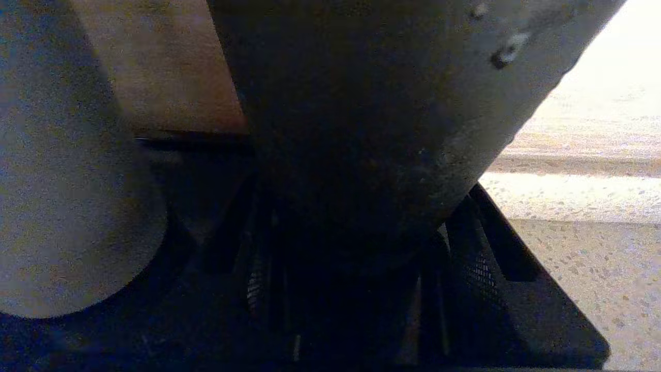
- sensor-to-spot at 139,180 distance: 108 millimetres
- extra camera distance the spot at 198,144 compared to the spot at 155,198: 43 millimetres
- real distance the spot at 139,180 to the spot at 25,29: 54 millimetres
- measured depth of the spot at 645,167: 189 millimetres
